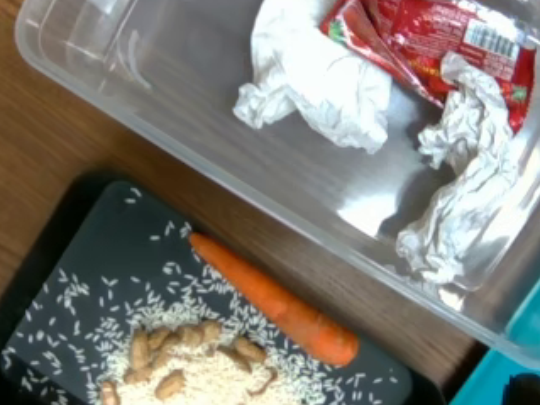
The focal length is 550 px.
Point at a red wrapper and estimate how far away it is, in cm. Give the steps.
Position in the image: (405, 21)
Edge pixels: (335, 3), (533, 72)
Size in pixels = sqrt((533 - 335)^2 + (72 - 3)^2) = 210 px
True size: about 12.2 cm
Distance = focal length * true size / size in pixels = 550 * 12.2 / 210 = 32.0 cm
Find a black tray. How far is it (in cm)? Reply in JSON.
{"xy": [112, 226], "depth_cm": 37.3}
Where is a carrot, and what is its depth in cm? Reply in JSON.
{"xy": [327, 341], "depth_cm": 34.4}
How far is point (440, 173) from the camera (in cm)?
35.2
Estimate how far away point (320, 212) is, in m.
0.36
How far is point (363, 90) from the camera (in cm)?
32.9
